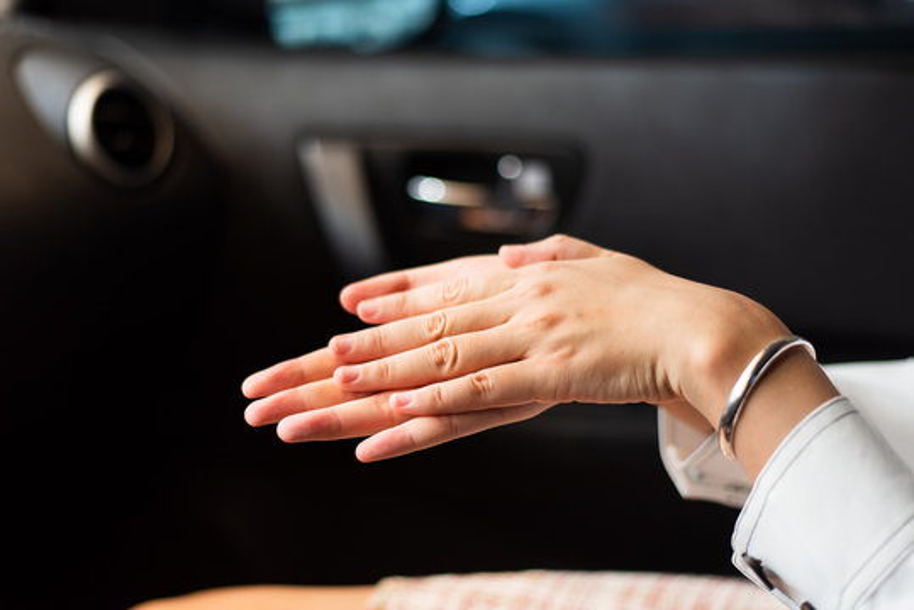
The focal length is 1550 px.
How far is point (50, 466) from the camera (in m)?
0.95
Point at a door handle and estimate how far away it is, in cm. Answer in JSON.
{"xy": [496, 200], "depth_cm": 107.2}
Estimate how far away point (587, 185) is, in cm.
104.2
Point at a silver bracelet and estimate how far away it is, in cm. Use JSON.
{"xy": [750, 383], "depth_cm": 62.5}
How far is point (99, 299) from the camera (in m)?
0.93
